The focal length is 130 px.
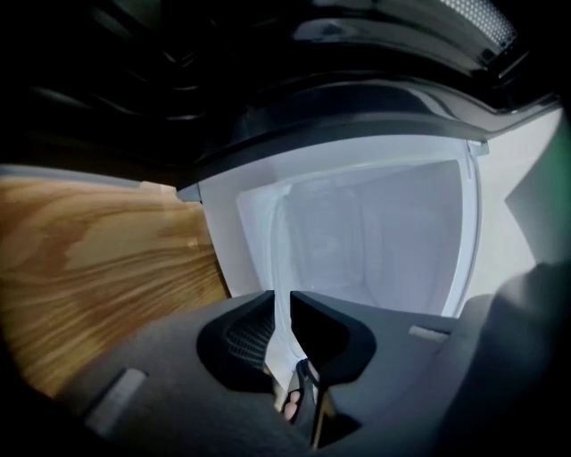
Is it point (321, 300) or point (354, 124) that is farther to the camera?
point (321, 300)

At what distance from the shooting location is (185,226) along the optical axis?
90 mm

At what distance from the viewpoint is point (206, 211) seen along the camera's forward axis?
89mm

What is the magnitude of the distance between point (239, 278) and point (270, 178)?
3.01 inches

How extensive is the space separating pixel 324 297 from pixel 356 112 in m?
0.108

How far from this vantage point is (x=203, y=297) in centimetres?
9.4

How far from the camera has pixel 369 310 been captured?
0.207 ft

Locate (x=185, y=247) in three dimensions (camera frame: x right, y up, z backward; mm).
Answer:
(-76, -16, -88)

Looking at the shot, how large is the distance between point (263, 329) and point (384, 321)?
0.078m

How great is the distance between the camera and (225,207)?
0.086 metres

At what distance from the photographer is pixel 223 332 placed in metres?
0.051

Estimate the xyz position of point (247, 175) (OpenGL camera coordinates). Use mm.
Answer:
(-24, 32, -80)

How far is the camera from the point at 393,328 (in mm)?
43

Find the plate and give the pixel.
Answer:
(280,260)

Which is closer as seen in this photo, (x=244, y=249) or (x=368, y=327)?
(x=368, y=327)

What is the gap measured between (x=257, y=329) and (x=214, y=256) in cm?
7.6

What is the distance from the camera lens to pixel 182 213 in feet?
0.289
